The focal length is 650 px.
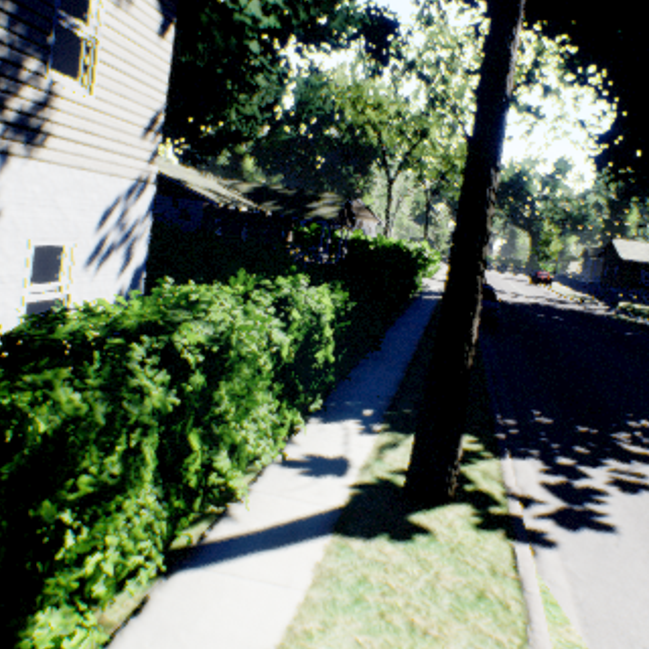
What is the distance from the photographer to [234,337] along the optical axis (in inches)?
259

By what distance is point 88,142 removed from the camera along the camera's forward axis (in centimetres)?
913

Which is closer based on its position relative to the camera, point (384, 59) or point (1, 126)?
point (1, 126)

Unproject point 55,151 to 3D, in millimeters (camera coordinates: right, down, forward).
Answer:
(-3402, -2247, 8500)

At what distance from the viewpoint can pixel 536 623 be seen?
18.6ft

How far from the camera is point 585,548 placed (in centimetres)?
747

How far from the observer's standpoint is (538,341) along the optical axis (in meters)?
24.8

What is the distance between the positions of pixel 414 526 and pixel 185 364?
3.26 metres

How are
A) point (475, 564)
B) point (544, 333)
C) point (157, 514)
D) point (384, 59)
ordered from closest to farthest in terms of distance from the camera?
1. point (157, 514)
2. point (475, 564)
3. point (544, 333)
4. point (384, 59)

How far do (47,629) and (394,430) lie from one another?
7117 mm

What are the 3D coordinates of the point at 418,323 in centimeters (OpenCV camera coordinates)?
(368, -10, 2460)

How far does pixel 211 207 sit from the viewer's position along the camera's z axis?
38893 mm

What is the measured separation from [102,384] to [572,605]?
190 inches

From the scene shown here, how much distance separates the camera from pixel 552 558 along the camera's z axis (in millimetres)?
7144

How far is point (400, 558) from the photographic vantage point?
653cm

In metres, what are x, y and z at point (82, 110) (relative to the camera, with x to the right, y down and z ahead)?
(-3.22, -2.90, 8.85)

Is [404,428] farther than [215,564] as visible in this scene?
Yes

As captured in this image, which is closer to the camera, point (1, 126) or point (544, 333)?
point (1, 126)

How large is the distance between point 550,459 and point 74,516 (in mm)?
8216

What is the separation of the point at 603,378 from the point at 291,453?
1295 centimetres

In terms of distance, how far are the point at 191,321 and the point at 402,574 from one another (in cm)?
315

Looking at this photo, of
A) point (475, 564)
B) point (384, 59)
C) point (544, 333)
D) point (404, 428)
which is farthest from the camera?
point (384, 59)

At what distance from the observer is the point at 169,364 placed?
560 centimetres
